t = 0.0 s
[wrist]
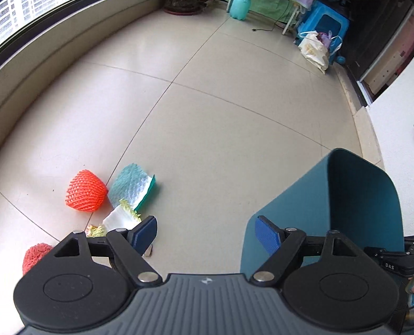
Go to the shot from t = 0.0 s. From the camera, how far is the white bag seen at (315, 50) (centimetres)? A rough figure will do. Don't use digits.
ninety-six centimetres

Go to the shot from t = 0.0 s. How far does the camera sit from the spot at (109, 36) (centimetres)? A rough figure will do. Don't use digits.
seventy-six centimetres

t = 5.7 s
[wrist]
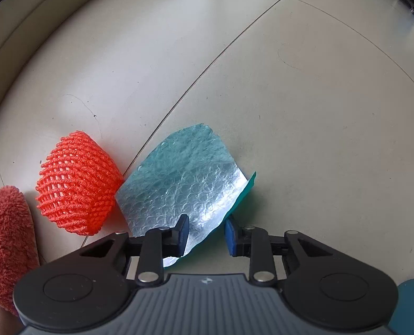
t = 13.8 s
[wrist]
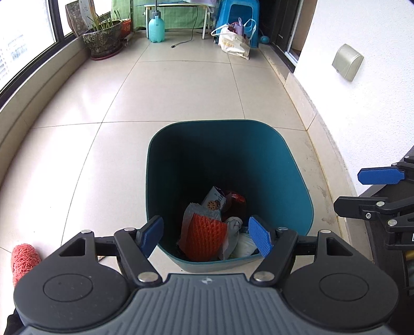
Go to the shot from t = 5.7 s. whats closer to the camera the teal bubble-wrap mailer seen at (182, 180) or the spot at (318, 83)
the teal bubble-wrap mailer seen at (182, 180)

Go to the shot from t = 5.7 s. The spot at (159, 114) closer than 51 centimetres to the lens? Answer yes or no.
yes

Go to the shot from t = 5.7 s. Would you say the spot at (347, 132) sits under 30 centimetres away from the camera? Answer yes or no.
yes

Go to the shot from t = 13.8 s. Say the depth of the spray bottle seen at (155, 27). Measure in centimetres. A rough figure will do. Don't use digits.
one hundred twenty-one centimetres

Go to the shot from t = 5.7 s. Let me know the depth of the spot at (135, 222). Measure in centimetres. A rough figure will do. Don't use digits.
seventeen centimetres

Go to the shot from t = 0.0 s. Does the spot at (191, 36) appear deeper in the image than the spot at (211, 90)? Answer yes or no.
yes

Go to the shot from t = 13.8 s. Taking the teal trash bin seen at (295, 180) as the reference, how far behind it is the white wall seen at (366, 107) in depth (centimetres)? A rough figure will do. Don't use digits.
fourteen centimetres

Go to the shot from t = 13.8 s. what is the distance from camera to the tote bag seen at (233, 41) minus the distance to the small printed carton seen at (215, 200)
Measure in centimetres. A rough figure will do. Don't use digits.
sixty-seven centimetres

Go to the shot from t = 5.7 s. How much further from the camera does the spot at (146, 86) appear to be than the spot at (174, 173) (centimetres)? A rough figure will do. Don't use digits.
five centimetres

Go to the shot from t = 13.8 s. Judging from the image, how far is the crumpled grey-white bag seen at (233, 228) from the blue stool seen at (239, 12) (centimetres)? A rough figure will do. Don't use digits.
one hundred fifty-four centimetres

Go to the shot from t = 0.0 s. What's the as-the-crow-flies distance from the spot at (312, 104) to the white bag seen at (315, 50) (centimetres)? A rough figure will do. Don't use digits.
fifty-three centimetres

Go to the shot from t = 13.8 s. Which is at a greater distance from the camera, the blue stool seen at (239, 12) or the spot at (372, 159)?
the blue stool seen at (239, 12)

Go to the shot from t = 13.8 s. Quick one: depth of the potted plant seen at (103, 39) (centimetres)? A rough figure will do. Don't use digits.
one hundred two centimetres

